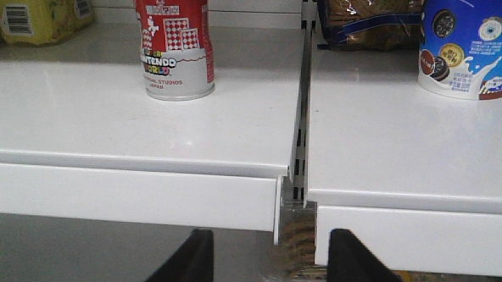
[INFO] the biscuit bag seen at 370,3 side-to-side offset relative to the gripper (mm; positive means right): 96
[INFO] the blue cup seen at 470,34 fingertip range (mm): 235
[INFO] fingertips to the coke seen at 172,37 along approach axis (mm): 193
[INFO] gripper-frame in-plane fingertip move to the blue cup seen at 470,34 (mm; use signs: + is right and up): [134, 46]
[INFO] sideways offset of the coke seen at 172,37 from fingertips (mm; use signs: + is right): -65
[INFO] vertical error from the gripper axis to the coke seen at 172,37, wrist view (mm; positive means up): 44
